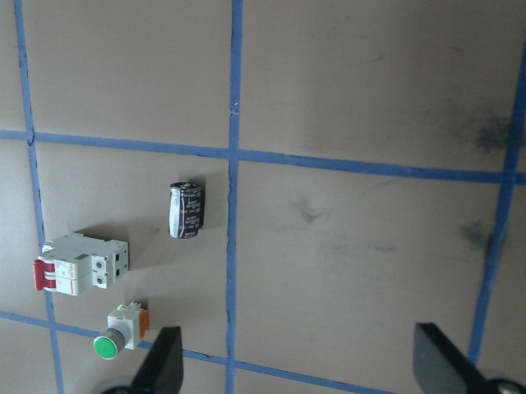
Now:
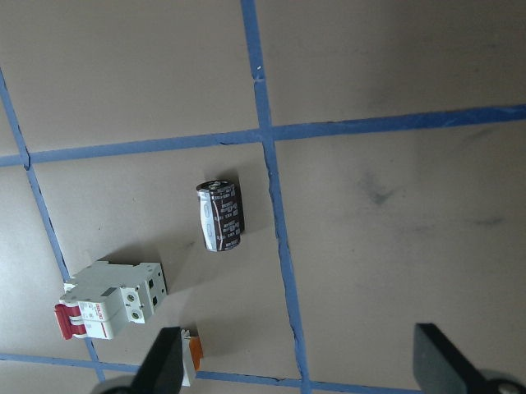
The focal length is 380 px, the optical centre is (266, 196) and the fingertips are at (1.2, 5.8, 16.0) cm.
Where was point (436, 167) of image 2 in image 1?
[353, 202]
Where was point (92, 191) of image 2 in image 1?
[82, 173]
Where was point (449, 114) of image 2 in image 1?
[367, 165]
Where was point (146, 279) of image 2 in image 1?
[114, 253]
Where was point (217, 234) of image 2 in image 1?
[180, 224]
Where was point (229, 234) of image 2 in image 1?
[190, 226]
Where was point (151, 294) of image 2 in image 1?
[116, 266]
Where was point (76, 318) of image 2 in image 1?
[50, 273]
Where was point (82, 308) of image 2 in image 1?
[57, 265]
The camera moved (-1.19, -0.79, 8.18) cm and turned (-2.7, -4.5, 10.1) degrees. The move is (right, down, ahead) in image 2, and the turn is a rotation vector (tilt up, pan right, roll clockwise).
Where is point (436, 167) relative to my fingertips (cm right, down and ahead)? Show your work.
Same point in image 1: (353, 202)
Lens distortion: small
Corrected for the turn = (353, 202) rotated by (2.7, 4.5, -10.1) degrees = (383, 166)
Shift in x = 383 - 436 = -53 px
Pixels from centre = 383 - 266 = 117 px
Depth = (focal length · move right - pixels from centre · move ahead) / shift = (380 · (-1.19) - 117 · 8.18) / (-53) = (-452.2 - 957.06) / (-53) = -1409.26 / (-53) = 26.6 cm
Right of the camera = (x - centre x) · depth / focal length = (436 - 266) · 26.6 / 380 = 11.9 cm
Down from the camera = (y - centre y) · depth / focal length = (167 - 196) · 26.6 / 380 = -2.0 cm
From the fingertips = (right, down, depth) - fingertips = (11.9, -2.0, 26.6) - (1.2, 5.8, 16.0) = (10.7, -7.8, 10.6) cm
Would the fingertips close on that exact spot? no
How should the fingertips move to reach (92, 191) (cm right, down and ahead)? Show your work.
Same point in image 1: (82, 173)
Lens distortion: small
Corrected for the turn = (82, 173) rotated by (2.7, 4.5, -10.1) degrees = (114, 185)
Shift in x = 114 - 92 = 22 px
Pixels from centre = 114 - 266 = -152 px
Depth = (focal length · move right - pixels from centre · move ahead) / shift = (380 · (-1.19) - (-152) · 8.18) / 22 = (-452.2 - (-1243.36)) / 22 = 791.16 / 22 = 36.0 cm
Right of the camera = (x - centre x) · depth / focal length = (92 - 266) · 36.0 / 380 = -16.5 cm
Down from the camera = (y - centre y) · depth / focal length = (191 - 196) · 36.0 / 380 = -0.5 cm
From the fingertips = (right, down, depth) - fingertips = (-16.5, -0.5, 36.0) - (1.2, 5.8, 16.0) = (-17.7, -6.3, 20.0) cm
Would the fingertips close on that exact spot? no
